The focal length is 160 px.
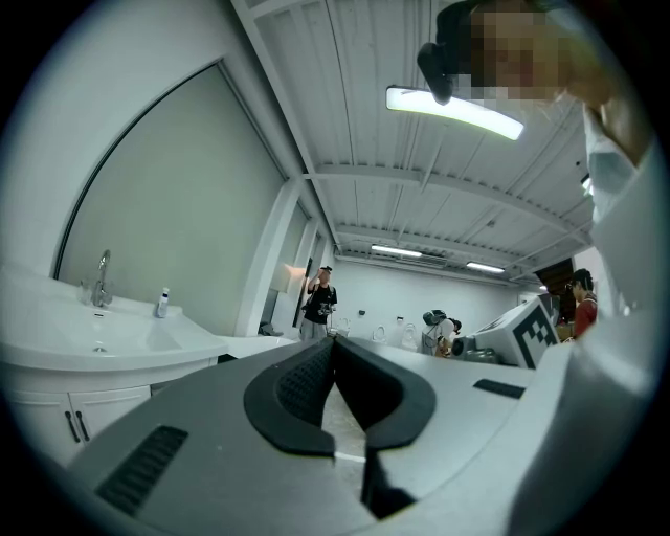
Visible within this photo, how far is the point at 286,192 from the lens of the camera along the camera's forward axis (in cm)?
180.5

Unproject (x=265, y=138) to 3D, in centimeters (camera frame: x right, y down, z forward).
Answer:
(-68.2, -128.3, 129.2)

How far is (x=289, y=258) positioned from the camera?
7.756ft

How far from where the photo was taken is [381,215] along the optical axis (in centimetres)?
272.6

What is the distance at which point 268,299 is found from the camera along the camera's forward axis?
222.9 centimetres

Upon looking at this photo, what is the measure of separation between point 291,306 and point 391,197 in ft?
7.454

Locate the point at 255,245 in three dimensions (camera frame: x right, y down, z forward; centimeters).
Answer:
(-82.1, -20.2, 160.1)

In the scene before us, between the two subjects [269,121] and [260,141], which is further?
[260,141]

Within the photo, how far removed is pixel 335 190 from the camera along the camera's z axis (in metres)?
2.356

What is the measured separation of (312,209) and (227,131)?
5.624 ft

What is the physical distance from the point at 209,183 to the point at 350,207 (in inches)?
87.28

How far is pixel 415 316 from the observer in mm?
3748

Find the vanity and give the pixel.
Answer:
(95, 338)

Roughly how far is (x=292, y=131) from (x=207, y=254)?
4.628 ft

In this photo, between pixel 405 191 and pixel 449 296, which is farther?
pixel 449 296

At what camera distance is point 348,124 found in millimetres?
1291

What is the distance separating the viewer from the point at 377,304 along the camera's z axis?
399.0cm

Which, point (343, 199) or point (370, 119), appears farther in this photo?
point (343, 199)
